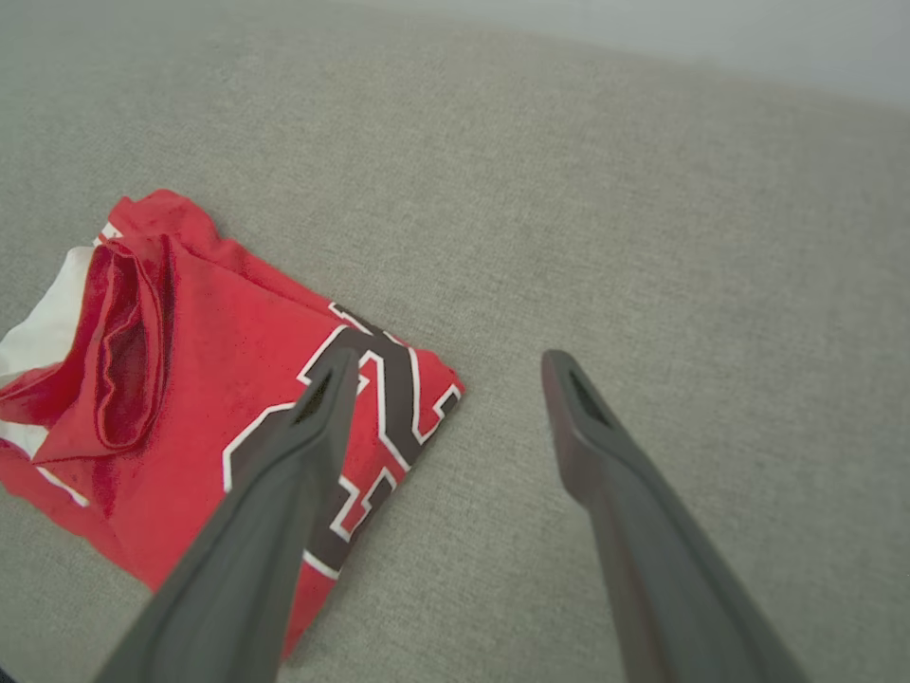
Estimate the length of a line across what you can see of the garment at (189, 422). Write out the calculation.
True span ≈ 15.8 cm
Edge pixels: (106, 555), (283, 275)
Span in pixels = sqrt((283 - 106)^2 + (555 - 275)^2) = 331 px
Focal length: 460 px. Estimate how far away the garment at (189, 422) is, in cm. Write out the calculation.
Distance from the camera = focal length * true span / span in pixels = 460 * 15.8 / 331 = 22.0 cm
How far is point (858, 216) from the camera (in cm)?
24.3
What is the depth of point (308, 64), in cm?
35.1
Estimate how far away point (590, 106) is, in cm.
30.0
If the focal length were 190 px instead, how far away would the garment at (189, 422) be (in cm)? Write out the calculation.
Distance from the camera = focal length * true span / span in pixels = 190 * 15.8 / 331 = 9.1 cm
